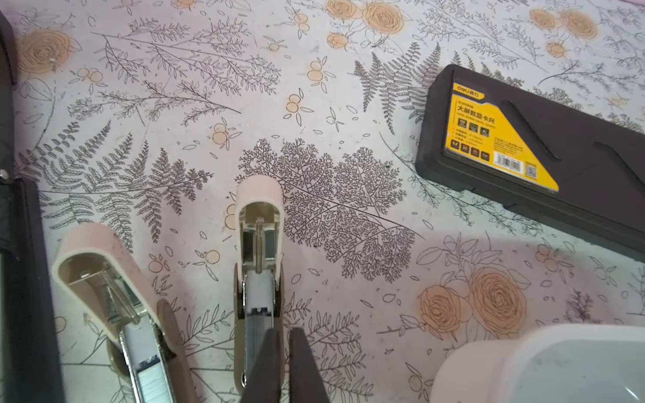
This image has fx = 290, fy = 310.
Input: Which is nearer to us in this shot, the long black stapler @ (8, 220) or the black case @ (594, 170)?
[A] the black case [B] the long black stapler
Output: B
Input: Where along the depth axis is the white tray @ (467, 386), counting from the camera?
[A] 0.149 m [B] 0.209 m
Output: A
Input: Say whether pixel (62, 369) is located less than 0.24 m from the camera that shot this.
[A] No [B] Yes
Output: B
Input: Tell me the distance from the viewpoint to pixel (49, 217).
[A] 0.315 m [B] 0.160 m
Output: B
